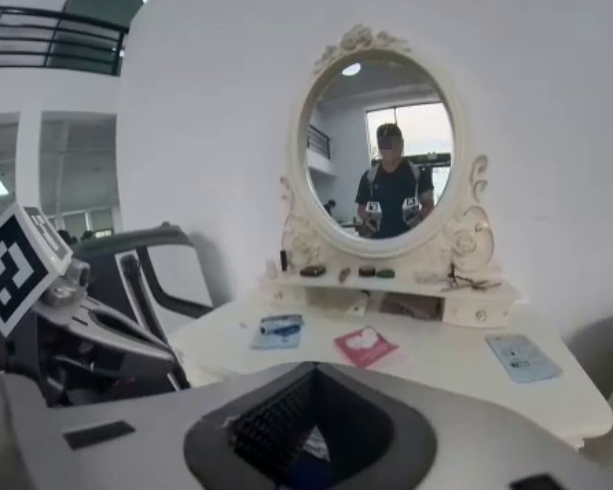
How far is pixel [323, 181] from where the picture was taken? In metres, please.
0.65
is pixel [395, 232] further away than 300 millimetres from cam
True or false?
true
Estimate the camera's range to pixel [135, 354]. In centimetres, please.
12
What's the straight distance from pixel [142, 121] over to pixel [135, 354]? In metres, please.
1.40
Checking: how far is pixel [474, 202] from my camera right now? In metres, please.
0.44
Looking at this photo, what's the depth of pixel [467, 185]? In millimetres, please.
444
